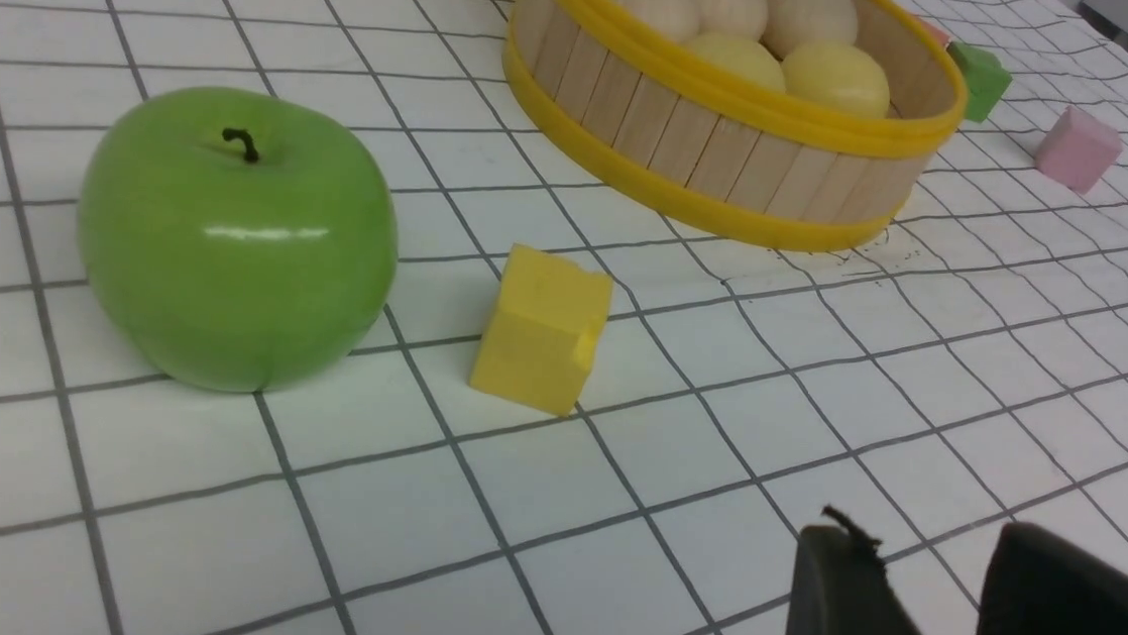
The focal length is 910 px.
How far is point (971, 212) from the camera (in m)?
0.491
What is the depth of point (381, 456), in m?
0.255
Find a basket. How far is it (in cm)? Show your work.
Location: (779, 173)
Edges: (533, 120), (960, 120)
Size in the image = 960 - 533 = 427 px
Physical size ≈ 18.8 cm
Depth = focal length · physical size / size in the image = 910 · 18.8 / 427 = 40.1 cm
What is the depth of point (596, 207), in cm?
37.7
